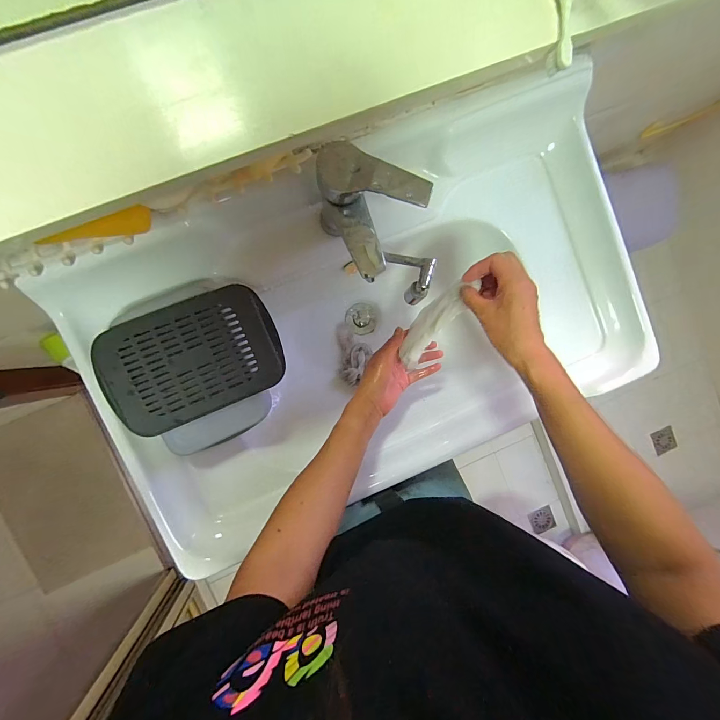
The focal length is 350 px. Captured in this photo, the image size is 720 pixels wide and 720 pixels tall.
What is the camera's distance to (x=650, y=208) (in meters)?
1.394

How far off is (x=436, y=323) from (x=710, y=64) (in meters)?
1.389

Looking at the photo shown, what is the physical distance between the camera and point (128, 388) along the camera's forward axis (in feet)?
1.456

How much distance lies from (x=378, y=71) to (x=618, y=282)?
0.525 metres

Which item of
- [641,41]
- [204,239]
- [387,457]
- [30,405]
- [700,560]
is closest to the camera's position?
[700,560]

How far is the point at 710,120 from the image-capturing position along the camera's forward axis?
1135 millimetres

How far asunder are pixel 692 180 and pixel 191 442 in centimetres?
174.5

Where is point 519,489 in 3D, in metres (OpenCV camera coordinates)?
(0.649, 0.531, 1.422)

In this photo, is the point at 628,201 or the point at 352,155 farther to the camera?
the point at 628,201

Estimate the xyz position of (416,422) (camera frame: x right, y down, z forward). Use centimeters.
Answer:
(9.8, 10.8, 60.3)

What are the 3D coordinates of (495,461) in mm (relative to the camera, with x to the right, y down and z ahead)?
(561, 421, 1445)

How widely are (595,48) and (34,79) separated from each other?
1.671m

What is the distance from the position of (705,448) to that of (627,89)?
147.0 centimetres

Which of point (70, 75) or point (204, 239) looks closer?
point (70, 75)

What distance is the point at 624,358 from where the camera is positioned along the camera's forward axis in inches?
22.68

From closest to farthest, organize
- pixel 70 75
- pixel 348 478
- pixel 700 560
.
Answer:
pixel 70 75 < pixel 700 560 < pixel 348 478

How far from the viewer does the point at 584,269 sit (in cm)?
58.4

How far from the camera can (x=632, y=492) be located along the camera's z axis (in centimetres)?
32.4

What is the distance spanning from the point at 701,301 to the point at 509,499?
1.055m

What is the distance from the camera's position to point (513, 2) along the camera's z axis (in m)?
0.239

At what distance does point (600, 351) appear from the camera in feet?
1.953

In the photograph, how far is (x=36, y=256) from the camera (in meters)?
0.300

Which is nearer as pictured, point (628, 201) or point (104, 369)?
point (104, 369)
